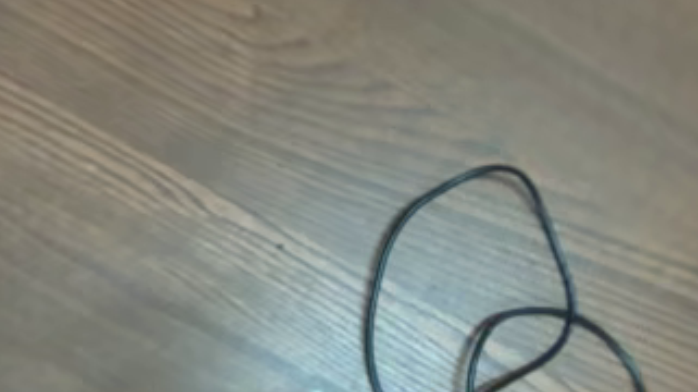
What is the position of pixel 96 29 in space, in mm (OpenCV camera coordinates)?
(-156, -102, 452)

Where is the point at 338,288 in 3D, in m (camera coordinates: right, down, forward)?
(-0.007, 0.058, 0.436)

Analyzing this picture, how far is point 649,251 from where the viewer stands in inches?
18.90

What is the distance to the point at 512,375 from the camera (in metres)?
0.440

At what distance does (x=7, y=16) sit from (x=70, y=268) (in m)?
0.161

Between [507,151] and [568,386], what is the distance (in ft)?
0.527

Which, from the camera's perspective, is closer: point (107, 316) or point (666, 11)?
point (107, 316)

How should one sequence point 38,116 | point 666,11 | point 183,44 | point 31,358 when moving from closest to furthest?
point 31,358 → point 38,116 → point 183,44 → point 666,11

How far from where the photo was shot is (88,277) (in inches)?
16.20

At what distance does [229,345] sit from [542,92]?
273mm

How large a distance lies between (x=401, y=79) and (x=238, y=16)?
0.114 meters

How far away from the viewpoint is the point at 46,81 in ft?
1.435

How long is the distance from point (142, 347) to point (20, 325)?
2.69 inches

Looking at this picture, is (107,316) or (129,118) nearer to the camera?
(107,316)

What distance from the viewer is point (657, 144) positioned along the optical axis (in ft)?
1.650

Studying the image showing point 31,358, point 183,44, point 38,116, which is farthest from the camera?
point 183,44

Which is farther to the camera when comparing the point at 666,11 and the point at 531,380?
the point at 666,11

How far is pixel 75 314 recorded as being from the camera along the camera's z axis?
0.405 metres

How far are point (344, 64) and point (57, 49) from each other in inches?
7.02

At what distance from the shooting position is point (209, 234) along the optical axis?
431 mm

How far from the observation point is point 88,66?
444 millimetres

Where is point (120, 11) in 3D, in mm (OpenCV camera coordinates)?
(-143, -114, 458)

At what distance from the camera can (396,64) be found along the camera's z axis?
0.482 meters
